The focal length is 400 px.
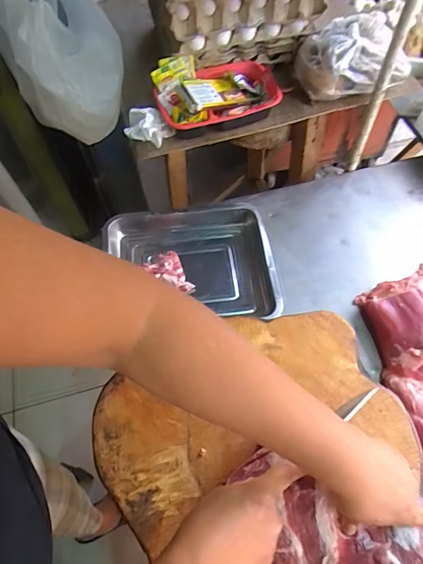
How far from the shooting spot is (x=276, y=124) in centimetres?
74.3

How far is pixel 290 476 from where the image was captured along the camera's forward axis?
1.267 feet

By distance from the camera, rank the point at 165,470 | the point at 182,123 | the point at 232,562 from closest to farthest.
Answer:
the point at 232,562 → the point at 165,470 → the point at 182,123

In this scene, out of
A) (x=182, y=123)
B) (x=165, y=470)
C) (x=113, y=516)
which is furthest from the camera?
(x=113, y=516)

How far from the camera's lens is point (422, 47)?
92.2 centimetres

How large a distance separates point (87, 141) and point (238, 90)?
338 millimetres

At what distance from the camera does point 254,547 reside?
0.328m

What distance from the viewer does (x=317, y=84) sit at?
720mm

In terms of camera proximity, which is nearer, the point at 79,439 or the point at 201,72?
the point at 201,72

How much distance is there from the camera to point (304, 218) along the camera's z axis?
31.76 inches

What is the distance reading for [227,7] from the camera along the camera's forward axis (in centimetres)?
70.1

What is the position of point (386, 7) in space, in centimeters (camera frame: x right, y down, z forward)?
(42.7, -66.8, 96.9)

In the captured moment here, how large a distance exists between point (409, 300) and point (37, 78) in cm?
74.3

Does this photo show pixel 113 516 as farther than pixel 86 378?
No

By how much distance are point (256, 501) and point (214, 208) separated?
0.550 m

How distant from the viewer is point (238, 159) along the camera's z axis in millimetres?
1403

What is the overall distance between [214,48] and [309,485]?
2.401ft

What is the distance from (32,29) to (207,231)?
0.445 meters

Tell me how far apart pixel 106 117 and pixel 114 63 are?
0.097 metres

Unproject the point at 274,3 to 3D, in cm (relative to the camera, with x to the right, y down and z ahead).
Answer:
(11.4, -50.0, 71.5)

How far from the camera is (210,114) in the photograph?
2.258ft

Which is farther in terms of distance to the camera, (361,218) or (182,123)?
(361,218)

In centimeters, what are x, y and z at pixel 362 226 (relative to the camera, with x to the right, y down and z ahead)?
(30.4, -11.2, 80.1)
